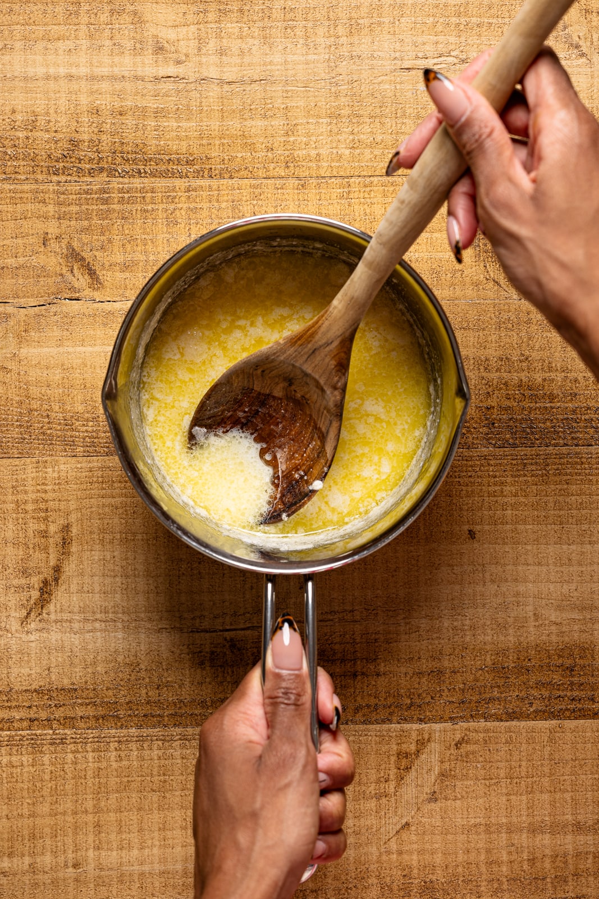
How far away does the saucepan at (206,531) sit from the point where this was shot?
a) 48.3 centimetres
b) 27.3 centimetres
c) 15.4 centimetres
a
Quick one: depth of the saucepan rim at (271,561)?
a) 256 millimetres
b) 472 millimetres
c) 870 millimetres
b
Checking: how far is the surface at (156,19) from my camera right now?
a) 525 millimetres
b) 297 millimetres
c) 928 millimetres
a
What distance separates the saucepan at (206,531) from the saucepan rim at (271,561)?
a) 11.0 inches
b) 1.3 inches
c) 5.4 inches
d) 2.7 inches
b
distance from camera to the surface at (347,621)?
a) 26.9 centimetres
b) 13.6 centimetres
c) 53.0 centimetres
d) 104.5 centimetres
c
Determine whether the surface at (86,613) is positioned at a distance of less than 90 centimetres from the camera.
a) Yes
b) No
a
